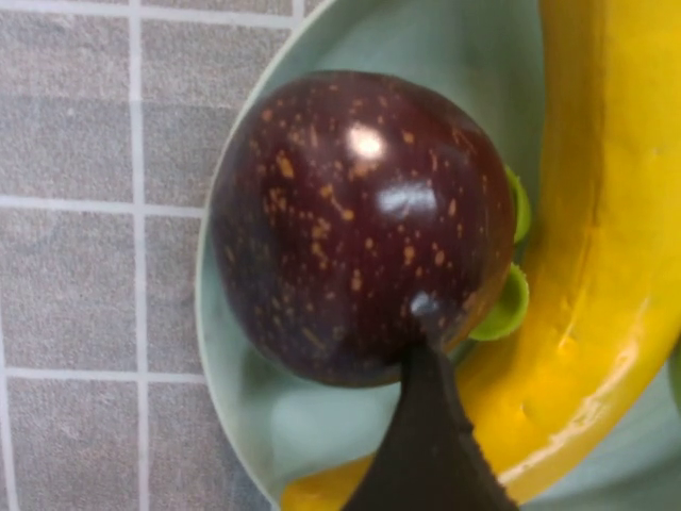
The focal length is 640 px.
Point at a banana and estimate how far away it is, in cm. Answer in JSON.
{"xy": [600, 246], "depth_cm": 13.4}
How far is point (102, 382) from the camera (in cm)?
18.3
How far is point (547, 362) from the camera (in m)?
0.144
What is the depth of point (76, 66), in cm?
15.8
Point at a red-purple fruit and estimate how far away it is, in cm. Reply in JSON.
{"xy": [358, 224], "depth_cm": 11.3}
